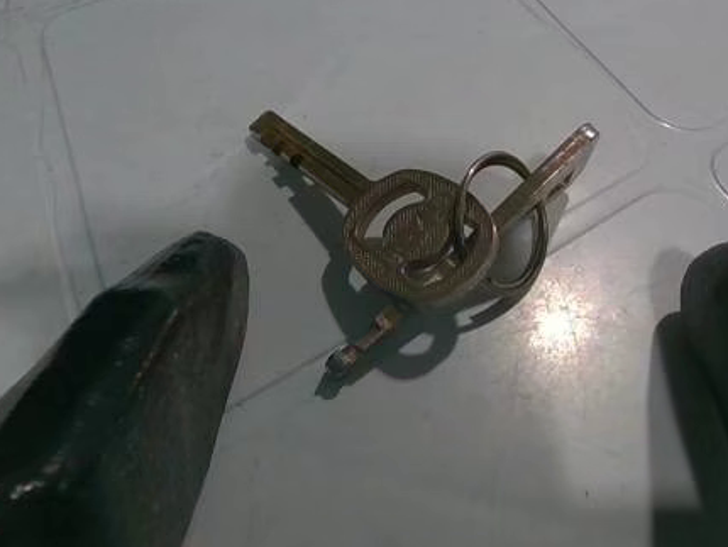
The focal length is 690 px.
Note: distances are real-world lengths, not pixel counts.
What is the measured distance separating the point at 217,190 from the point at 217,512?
0.058m

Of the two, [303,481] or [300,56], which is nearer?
[303,481]

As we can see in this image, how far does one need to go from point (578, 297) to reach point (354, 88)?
6.4 centimetres

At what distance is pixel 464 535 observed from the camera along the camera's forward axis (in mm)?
93

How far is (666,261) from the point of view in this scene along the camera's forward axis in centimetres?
11.7

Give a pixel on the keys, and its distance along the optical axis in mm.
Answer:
(420, 229), 104 mm

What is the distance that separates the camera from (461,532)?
3.68 inches

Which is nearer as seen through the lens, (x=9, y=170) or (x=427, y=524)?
(x=427, y=524)

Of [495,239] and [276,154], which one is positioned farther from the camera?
[276,154]

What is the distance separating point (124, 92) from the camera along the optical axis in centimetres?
14.1

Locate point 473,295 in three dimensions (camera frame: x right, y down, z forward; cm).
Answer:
(1.8, 0.3, 11.2)

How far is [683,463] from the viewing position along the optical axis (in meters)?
0.096

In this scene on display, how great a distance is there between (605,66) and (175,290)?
4.35 inches

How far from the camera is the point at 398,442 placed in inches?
3.95

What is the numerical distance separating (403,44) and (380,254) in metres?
0.068

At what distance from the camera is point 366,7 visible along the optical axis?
0.156 m

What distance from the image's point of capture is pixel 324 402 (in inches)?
4.08

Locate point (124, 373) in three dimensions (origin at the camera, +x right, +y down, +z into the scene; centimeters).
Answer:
(-2.3, 0.9, 6.7)
